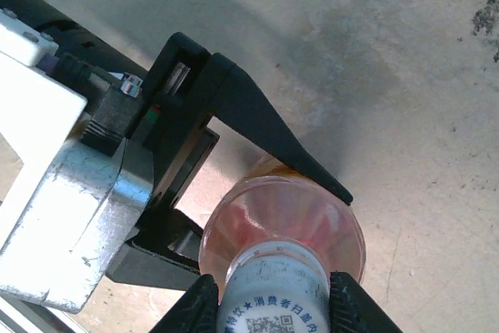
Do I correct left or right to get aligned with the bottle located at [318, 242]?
Right, that's it.
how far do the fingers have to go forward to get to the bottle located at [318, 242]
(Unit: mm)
The bottle located at [318, 242] is 36 millimeters ahead.
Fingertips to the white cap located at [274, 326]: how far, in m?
About 0.009 meters from the white cap located at [274, 326].
